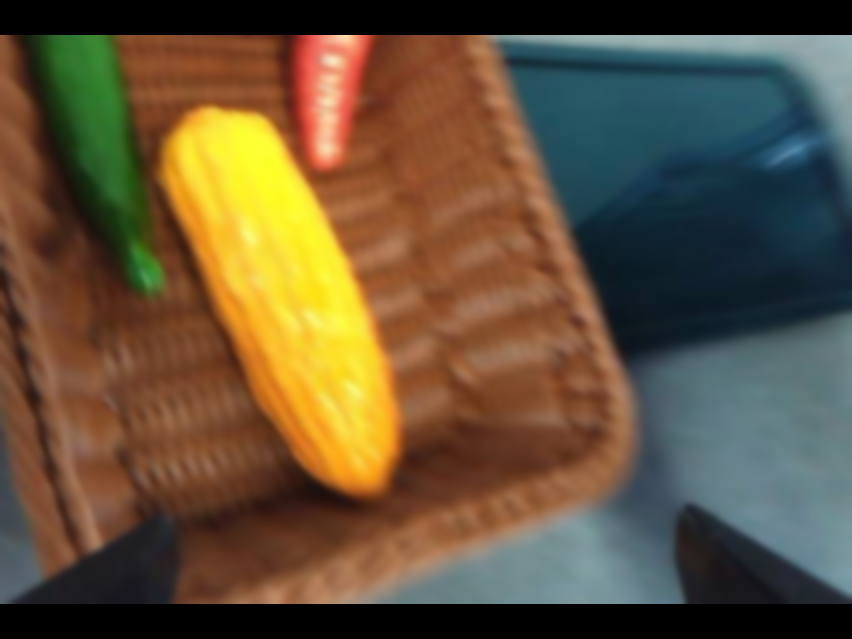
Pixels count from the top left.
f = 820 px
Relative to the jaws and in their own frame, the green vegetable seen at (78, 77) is 119 mm left, 54 mm up and 188 mm forward.
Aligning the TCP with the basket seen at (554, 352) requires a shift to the right.
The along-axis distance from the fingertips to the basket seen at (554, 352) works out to 182 mm.
